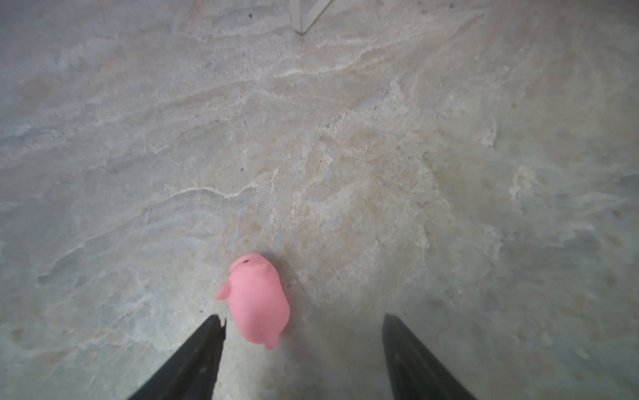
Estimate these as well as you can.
Q1. Give the true size of the pink pig along its longest axis. A rough figure will do.
A1. 4 cm.

Q2. Can you tell how far the pink pig is from the camera? A rough figure will do.
A2. 12 cm.

